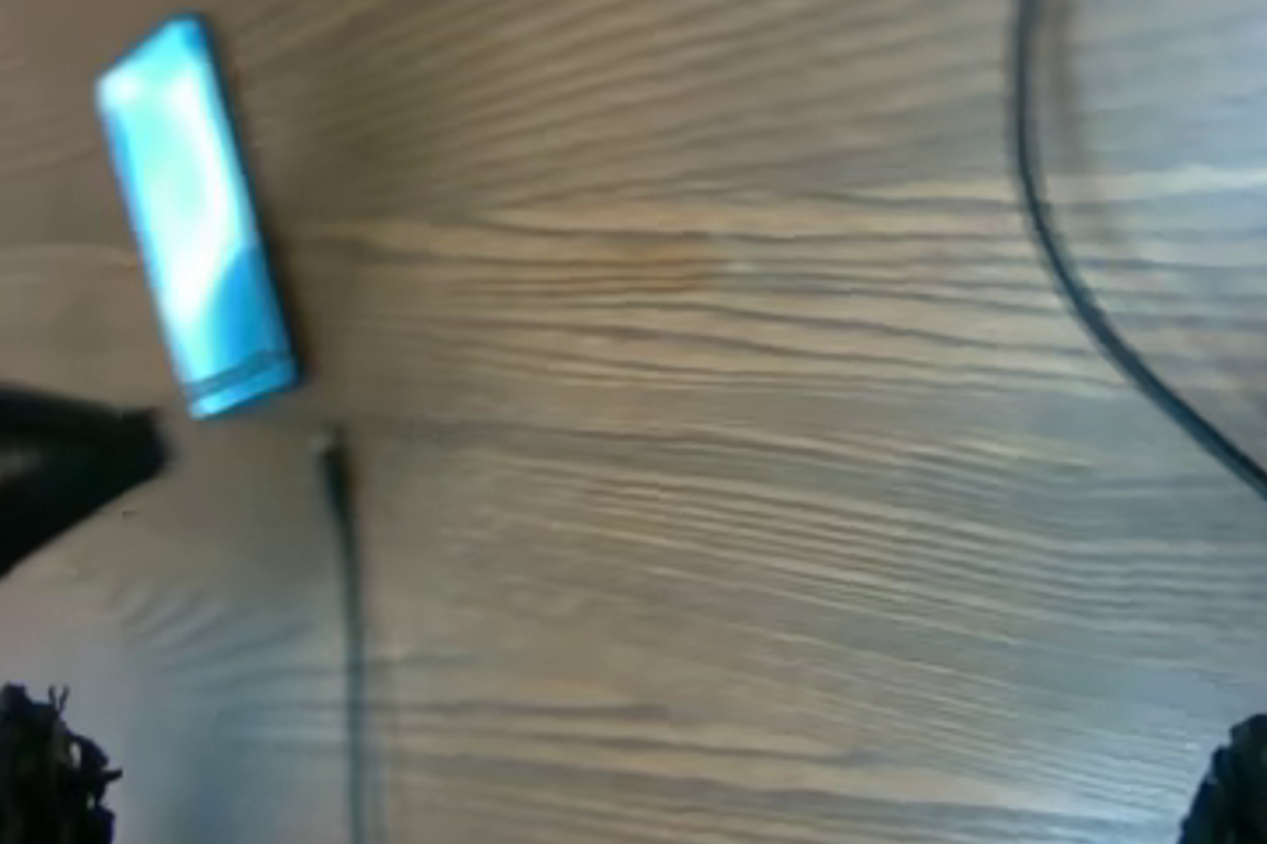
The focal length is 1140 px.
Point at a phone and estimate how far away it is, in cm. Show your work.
Position in the image: (166, 113)
Edges: (145, 41), (248, 402)
Size in pixels = √((248 − 145)² + (402 − 41)²) = 375 px
Physical size ≈ 15.6 cm
Depth = focal length × physical size / size in pixels = 1140 × 15.6 / 375 = 47.4 cm
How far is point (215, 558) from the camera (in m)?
0.507
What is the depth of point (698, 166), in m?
0.336
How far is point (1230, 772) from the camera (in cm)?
9.4
